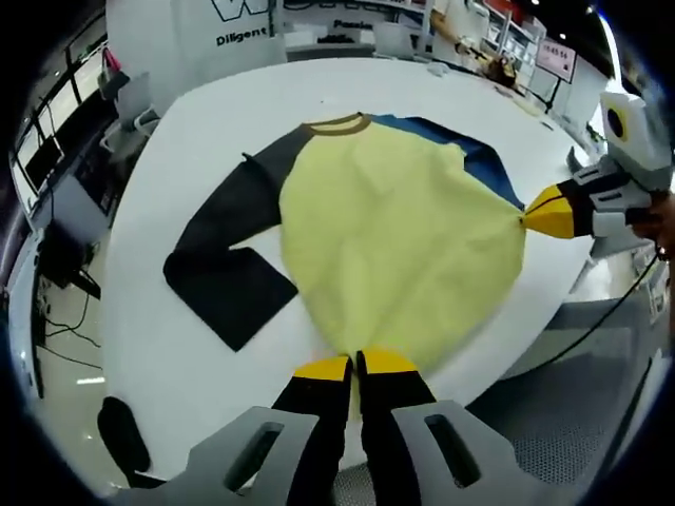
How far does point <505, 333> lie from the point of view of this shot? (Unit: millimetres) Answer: Around 192 millimetres.
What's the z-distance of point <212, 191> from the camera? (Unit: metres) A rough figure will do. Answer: About 0.28 metres.
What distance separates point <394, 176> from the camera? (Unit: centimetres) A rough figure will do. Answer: The depth is 28 centimetres.
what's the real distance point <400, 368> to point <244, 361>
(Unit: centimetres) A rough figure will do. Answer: roughly 16 centimetres
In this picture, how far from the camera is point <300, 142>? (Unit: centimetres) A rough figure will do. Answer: The depth is 33 centimetres.
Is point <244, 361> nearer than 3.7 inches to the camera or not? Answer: No
